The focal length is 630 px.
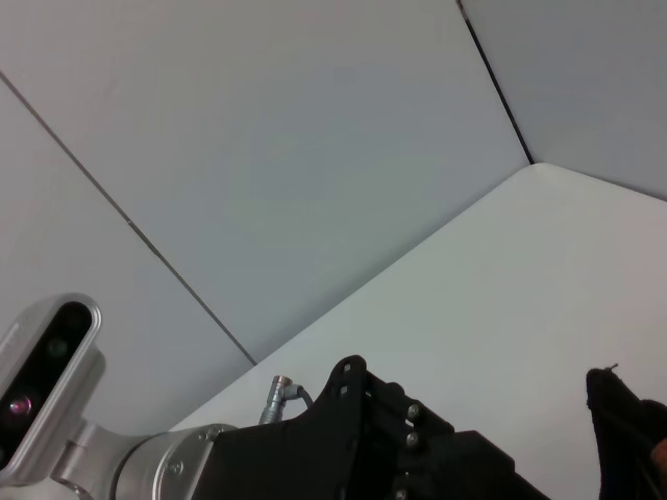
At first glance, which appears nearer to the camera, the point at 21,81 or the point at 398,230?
the point at 21,81

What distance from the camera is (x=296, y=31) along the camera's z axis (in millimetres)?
629

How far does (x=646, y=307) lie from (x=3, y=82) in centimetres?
57.2

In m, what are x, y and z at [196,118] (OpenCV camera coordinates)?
(-0.142, -0.131, 0.622)

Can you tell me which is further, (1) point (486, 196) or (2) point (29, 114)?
(1) point (486, 196)

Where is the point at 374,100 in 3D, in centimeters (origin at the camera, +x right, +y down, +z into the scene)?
(3.7, -16.3, 68.2)

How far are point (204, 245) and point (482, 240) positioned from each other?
0.302 m

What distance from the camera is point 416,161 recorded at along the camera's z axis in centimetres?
72.6

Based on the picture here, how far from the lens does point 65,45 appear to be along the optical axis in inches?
22.13

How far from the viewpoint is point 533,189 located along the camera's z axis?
72.8 centimetres

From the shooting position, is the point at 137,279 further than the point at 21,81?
Yes

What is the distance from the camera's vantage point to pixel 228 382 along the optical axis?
2.425 ft

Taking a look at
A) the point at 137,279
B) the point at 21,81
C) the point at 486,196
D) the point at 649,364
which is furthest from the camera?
the point at 486,196

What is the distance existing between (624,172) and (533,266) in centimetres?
13.9

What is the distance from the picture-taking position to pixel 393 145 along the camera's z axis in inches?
27.86

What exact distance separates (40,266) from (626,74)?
56.9 centimetres

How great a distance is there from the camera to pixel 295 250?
2.329 ft

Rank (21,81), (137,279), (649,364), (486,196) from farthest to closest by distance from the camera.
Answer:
(486,196)
(137,279)
(21,81)
(649,364)

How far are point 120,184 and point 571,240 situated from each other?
1.456ft

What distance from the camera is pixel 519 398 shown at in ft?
1.639

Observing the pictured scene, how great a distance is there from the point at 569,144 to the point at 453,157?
12.6 cm

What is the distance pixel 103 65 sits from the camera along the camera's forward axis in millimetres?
578

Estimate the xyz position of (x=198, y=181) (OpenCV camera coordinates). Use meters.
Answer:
(-0.145, -0.071, 0.644)
